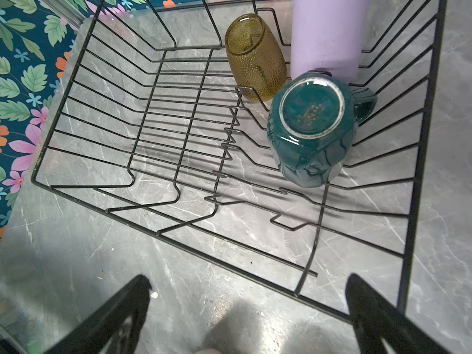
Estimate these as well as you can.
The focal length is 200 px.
Q1. What translation, in cm, carries the fingertip point onto the teal mug? Express it along the camera axes: x right, y down, z forward.
A1. (5.5, -9.2, 5.2)

Q2. the fingertips are the origin. camera axes are x right, y down, z forward. where is the lilac tumbler, in cm?
A2. (6.6, -15.8, 6.0)

